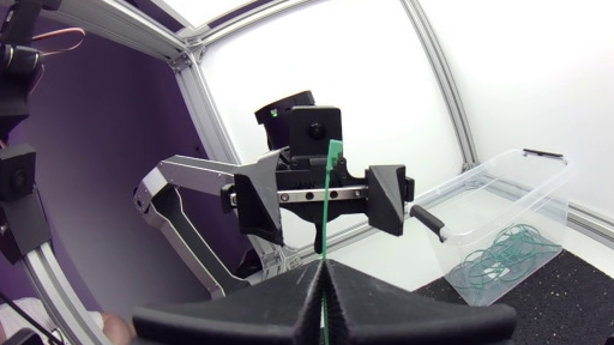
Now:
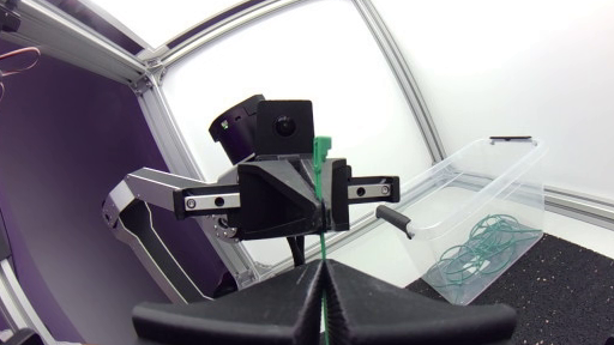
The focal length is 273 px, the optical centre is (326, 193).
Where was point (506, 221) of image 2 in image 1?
[529, 231]
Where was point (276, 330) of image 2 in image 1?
on the gripper
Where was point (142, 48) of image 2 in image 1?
[182, 26]
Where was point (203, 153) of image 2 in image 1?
[240, 134]
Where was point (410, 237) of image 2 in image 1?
[442, 241]
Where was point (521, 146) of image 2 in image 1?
[551, 163]
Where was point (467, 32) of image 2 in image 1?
[510, 41]
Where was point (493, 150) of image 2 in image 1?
[525, 162]
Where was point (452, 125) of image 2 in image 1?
[487, 129]
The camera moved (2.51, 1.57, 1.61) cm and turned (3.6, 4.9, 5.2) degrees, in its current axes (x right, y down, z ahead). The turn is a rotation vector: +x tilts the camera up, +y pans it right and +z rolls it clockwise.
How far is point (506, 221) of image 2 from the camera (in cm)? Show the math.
Same point in image 1: (529, 231)
Lens distortion: too large to triangulate
Estimated depth: about 35.0 cm
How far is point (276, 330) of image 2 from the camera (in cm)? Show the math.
Same point in image 1: it moves with the camera, so can't triangulate
Estimated depth: about 3.9 cm
